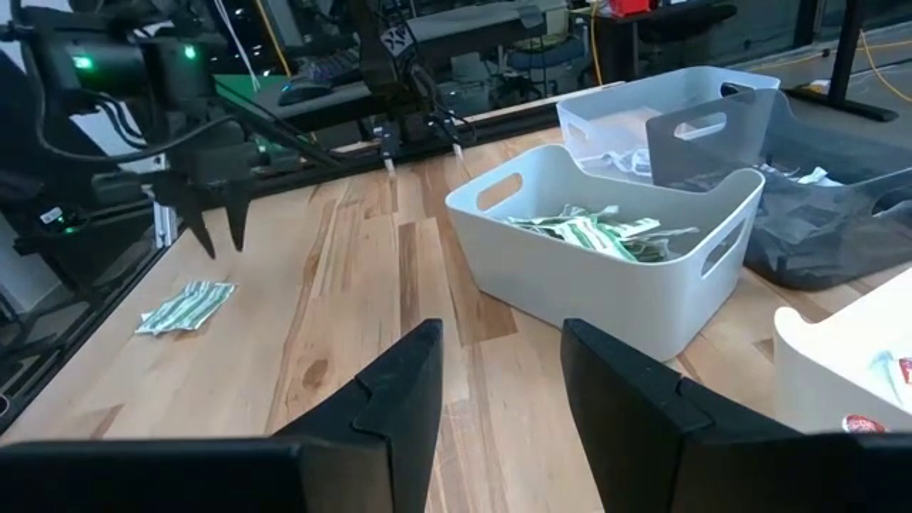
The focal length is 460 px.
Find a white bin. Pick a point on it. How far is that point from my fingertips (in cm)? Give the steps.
Where the fingertips would meet: pixel (508, 336), depth ≈ 10.9 cm
White bin: pixel (647, 301), depth ≈ 26.1 cm
Forward = object depth - fingertip depth = 26.1 - 10.9 = 15.2 cm
Right of the fingertips ≈ 9.4 cm
Down from the fingertips ≈ 0.6 cm
Straight-line distance = sqrt(forward^2 + right^2 + down^2) = sqrt(15.2^2 + 9.4^2 + 0.6^2) = 17.9 cm
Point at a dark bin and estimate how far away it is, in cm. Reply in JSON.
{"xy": [831, 235], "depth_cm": 31.1}
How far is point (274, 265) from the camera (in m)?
0.52
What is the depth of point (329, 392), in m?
0.33
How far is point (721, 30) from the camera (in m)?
3.81
